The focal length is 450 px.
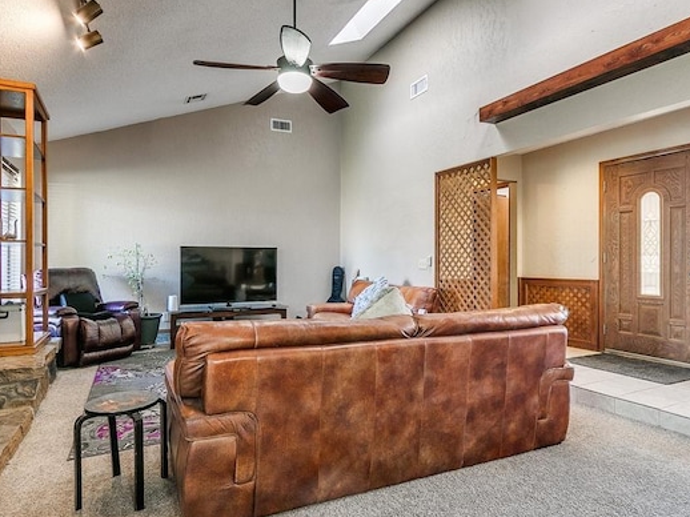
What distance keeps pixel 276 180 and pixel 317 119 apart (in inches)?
51.8

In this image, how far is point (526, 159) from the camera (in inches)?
230

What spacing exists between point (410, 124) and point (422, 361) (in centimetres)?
448

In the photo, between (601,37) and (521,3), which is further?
(521,3)

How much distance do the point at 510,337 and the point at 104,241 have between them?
5.71m

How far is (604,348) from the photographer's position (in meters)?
4.97

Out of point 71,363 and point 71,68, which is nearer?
point 71,68

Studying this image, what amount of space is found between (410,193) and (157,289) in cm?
387

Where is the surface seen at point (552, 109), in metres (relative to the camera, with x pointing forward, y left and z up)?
(4.02, -1.85, 1.32)

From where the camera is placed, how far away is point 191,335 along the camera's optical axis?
1.81 m

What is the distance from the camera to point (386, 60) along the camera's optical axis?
6.61 meters

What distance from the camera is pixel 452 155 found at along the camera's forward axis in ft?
17.2

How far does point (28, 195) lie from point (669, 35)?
4.69m

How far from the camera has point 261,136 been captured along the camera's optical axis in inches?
286

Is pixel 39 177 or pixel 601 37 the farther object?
pixel 39 177

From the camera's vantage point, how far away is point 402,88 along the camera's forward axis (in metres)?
6.23

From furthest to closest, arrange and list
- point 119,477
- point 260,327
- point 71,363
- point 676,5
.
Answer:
1. point 71,363
2. point 676,5
3. point 119,477
4. point 260,327

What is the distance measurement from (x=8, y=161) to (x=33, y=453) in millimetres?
3144

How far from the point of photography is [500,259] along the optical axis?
232 inches

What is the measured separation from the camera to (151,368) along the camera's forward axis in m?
4.82

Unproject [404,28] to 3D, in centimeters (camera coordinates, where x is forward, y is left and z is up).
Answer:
(617, -81, 313)

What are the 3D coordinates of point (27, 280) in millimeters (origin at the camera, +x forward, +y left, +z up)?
(3495, 2461, -171)

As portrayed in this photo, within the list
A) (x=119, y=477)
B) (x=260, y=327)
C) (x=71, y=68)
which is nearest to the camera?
(x=260, y=327)
